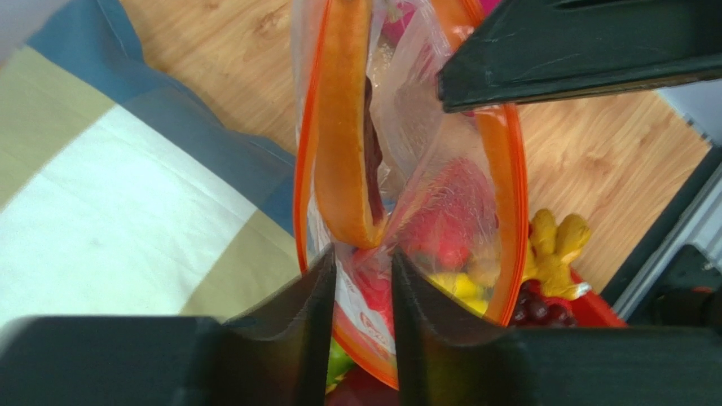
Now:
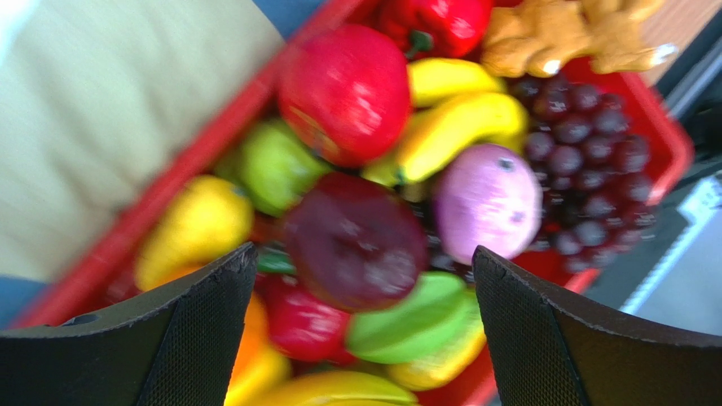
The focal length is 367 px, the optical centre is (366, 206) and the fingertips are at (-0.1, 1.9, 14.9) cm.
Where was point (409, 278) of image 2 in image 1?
out of view
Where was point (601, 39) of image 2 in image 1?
[543, 272]
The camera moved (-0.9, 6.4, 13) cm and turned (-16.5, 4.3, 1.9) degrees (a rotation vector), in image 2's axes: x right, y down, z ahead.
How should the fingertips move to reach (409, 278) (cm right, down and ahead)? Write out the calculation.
In image 1: out of view, so can't triangulate
Depth ≈ 19.8 cm
Right of the camera = (x - centre x) * depth / focal length = (409 - 366) * 19.8 / 367 = 2.3 cm
Down from the camera = (y - centre y) * depth / focal length = (278 - 206) * 19.8 / 367 = 3.9 cm
Offset = (right, down, depth) - fingertips = (2.3, 3.9, 19.8) - (-0.1, 1.9, 14.9) = (2.4, 2.0, 4.9) cm
Between the fingers? no
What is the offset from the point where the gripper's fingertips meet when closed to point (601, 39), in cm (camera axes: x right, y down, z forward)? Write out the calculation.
In image 1: (543, 272)
Lens distortion: small
With the camera's turn undone = (543, 272) rotated by (16.5, -4.3, -1.9) degrees = (509, 160)
Shift in y = 160 - 39 = 121 px
Pixels from centre = 160 - 206 = -46 px
Depth = (focal length * move down - pixels from centre * move ahead) / shift = (367 * 6.4 - (-46) * 13) / 121 = (2348.8 - (-598)) / 121 = 2946.8 / 121 = 24.4 cm
Right of the camera ≈ 15.8 cm
Down from the camera ≈ -11.2 cm
Offset = (right, down, depth) - fingertips = (15.8, -11.2, 24.4) - (-0.1, 1.9, 14.9) = (15.9, -13.1, 9.5) cm
Between the fingers? no
